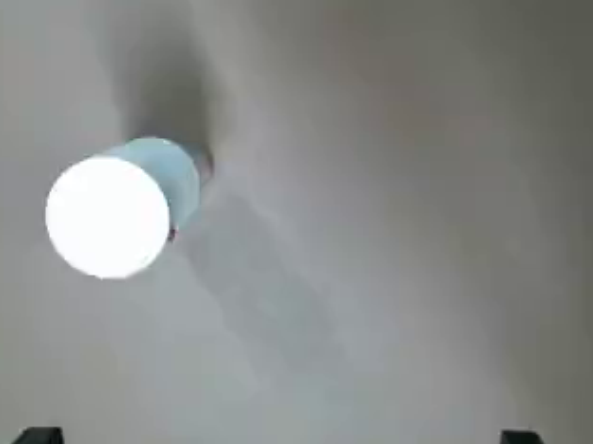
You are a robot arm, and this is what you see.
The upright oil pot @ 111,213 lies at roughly 35.9 centimeters from the camera.
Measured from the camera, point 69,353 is 55.5 centimeters away.
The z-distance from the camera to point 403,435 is 57.1 centimeters.
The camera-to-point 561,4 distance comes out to 51.0 centimeters.
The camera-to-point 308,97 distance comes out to 52.1 centimeters.
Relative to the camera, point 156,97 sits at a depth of 52.0 centimeters.
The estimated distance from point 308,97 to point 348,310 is 16.0 centimeters.
